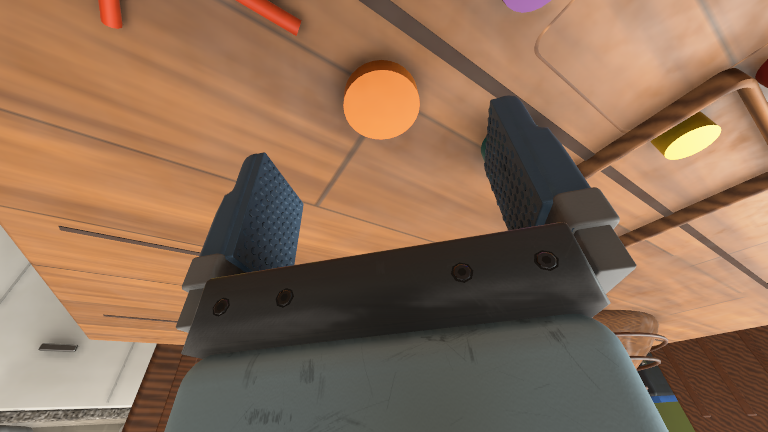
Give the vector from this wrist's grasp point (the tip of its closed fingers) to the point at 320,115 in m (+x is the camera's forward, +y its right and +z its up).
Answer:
(0.062, -0.042, 0.043)

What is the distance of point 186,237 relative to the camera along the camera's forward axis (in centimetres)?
30.1

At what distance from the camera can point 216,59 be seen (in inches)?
6.24

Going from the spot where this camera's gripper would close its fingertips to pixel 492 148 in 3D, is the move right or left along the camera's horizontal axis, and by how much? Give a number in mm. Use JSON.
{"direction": "right", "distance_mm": 45}

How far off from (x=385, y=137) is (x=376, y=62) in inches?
1.87

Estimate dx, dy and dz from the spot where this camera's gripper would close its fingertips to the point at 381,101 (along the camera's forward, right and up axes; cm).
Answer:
(4.3, 0.0, 4.5)

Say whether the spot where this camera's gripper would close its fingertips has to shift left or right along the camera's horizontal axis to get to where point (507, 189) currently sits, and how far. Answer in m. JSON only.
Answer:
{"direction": "right", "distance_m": 0.048}

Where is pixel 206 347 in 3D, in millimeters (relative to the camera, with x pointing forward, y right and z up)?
(66, -42, -31)

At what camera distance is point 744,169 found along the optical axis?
259 mm

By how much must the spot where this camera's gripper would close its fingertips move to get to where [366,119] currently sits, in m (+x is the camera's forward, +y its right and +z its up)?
(0.053, -0.010, 0.037)

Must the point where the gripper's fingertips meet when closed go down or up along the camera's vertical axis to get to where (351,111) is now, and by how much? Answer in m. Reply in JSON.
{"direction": "up", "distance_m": 0.040}

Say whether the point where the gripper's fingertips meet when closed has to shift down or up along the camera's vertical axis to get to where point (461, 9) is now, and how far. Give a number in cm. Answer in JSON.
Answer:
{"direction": "up", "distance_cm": 8.2}

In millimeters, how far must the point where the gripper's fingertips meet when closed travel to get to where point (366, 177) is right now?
114

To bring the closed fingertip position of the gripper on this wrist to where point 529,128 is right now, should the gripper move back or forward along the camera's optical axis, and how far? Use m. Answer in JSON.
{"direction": "back", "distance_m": 0.037}

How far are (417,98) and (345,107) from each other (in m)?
0.045

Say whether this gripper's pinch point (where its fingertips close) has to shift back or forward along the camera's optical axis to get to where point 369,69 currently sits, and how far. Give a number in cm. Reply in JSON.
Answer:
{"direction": "forward", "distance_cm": 3.0}

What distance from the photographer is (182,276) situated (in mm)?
374

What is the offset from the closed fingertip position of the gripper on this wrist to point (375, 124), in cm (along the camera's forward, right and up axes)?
(5.6, -0.4, 3.5)

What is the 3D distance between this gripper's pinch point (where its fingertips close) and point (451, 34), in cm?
8.8
